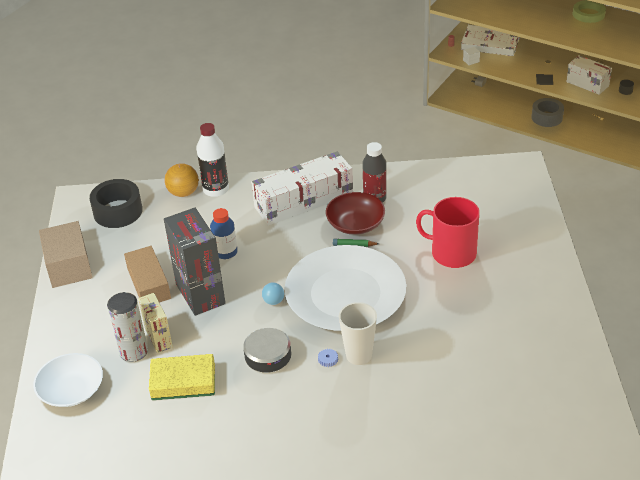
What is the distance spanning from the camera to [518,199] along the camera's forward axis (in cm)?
226.1

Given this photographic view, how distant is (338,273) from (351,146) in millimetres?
1756

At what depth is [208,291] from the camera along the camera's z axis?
6.662 feet

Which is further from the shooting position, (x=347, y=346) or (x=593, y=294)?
(x=593, y=294)

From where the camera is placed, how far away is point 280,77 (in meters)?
4.168

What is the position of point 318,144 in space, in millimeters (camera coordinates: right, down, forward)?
(-5, -338, 3842)

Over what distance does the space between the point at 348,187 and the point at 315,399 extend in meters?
0.553

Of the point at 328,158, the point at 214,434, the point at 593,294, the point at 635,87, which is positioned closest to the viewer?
the point at 214,434

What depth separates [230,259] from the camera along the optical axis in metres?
2.166

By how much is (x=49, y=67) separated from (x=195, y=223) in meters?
2.542

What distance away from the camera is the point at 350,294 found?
2.072m

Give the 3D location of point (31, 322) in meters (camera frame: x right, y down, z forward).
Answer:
(-0.548, 0.157, 2.061)

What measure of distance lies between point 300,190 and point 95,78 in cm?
223.3

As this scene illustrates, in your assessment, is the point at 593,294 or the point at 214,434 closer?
the point at 214,434

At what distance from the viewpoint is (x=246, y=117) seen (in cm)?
398.3

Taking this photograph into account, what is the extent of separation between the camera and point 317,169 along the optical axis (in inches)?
88.63

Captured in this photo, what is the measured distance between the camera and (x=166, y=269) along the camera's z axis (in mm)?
2153
